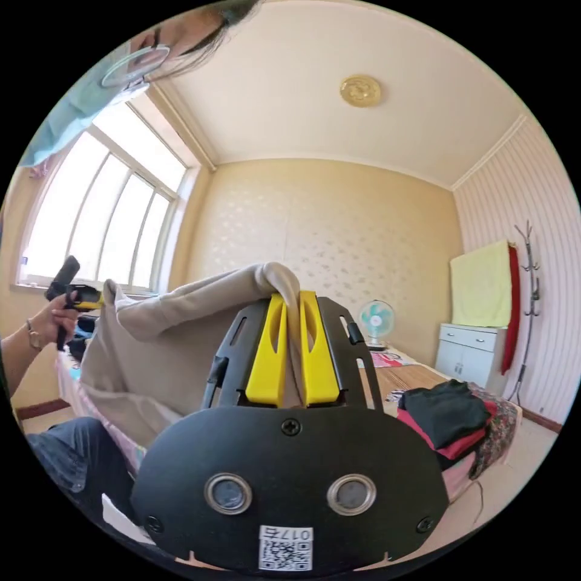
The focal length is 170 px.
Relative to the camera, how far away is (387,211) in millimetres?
2081

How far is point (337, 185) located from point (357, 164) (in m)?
0.64

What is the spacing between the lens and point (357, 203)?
2.15 m

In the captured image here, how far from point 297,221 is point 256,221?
2.023 ft

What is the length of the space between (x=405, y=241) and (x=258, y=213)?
221.2 cm

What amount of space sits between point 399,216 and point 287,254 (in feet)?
5.94

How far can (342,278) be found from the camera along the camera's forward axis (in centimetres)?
215.8

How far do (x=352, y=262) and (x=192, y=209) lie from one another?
2.67 m

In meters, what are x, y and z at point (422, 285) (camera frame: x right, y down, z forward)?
(1.926, -0.158, 1.972)

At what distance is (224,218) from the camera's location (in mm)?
2427

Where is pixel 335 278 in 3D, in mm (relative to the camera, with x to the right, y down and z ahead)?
(623, -250, 2171)

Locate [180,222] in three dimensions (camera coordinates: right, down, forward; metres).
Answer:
(-1.672, -1.153, 2.156)

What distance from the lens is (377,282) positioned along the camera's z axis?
208.7 centimetres

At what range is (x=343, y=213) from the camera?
7.153 feet

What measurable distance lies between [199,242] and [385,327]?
291.6 cm

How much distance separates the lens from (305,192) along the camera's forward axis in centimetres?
226.9

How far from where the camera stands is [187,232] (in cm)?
233.8

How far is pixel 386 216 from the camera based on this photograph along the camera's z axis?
2.08m
